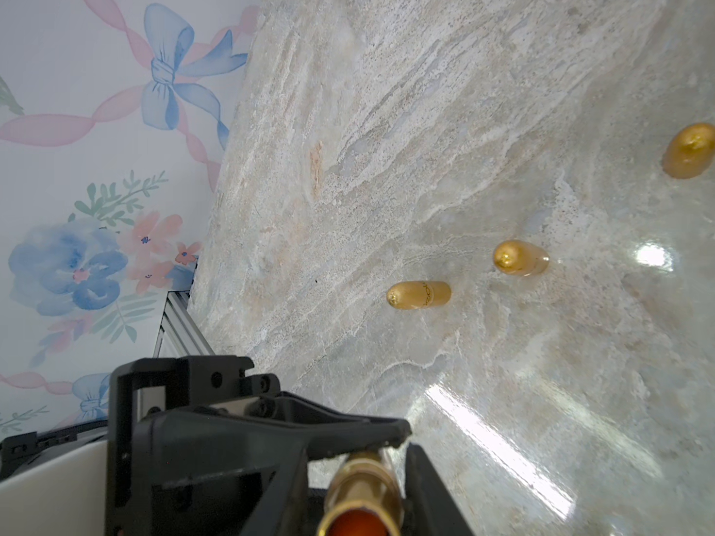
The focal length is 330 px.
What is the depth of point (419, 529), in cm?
7.4
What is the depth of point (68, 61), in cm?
37.4
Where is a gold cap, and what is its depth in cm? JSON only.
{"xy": [693, 147], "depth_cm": 15.3}
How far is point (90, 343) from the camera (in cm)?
54.5
